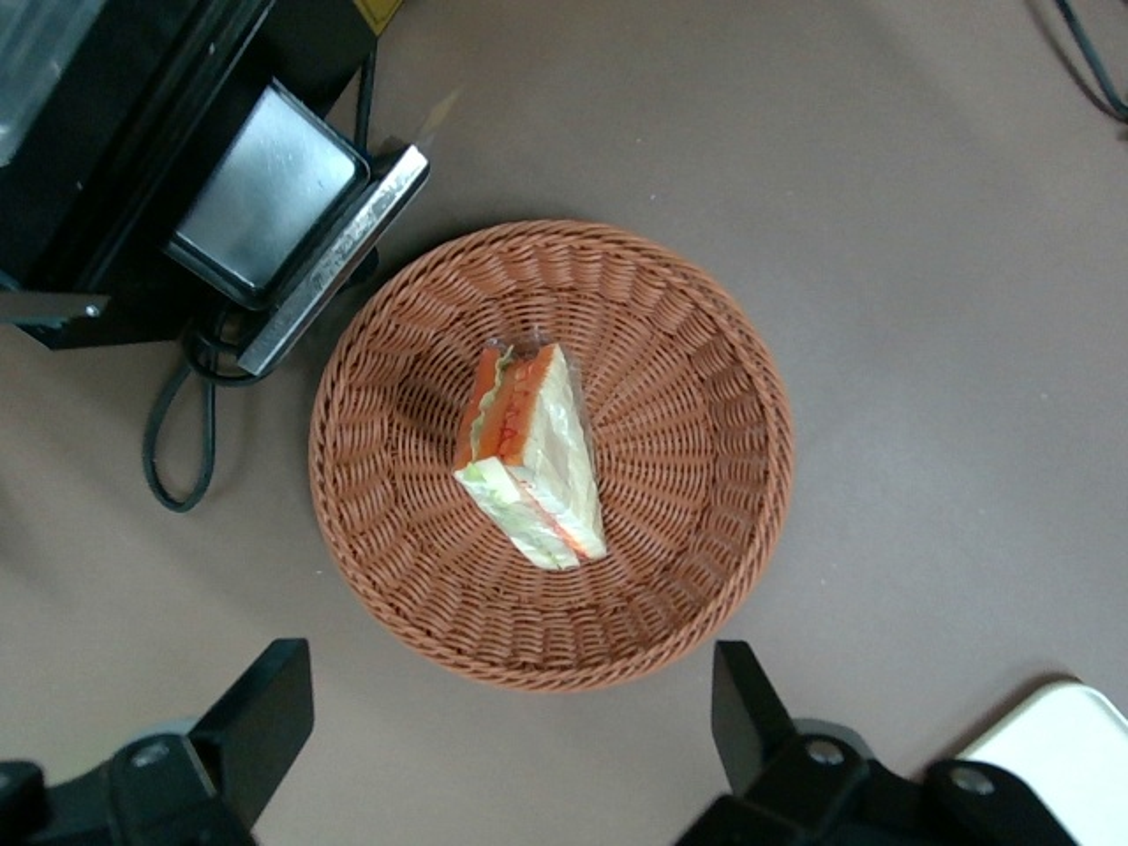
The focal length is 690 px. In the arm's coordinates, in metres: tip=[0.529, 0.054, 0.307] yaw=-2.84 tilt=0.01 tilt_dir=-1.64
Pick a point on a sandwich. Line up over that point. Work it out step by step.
Sandwich: at (529, 459)
Spot straight below the gripper: (540, 481)
Gap right in the picture ≈ -0.005 m
Gap up in the picture ≈ 0.013 m
Picture right, in the arm's axes = (cos(yaw), sin(yaw)) = (cos(-2.84), sin(-2.84)) = (-0.955, -0.297)
Picture up, in the arm's axes = (-sin(yaw), cos(yaw)) = (0.297, -0.955)
Move = gap right * picture right + gap up * picture up = -0.005 * (-0.955, -0.297) + 0.013 * (0.297, -0.955) = (0.009, -0.011) m
Target = tip + move = (0.529, 0.054) + (0.009, -0.011) = (0.538, 0.043) m
Distance to move = sqrt(0.009^2 + (-0.011)^2) = 0.014 m
Lined up to begin with (within 0.02 m)? 0.014 < 0.02, so yes
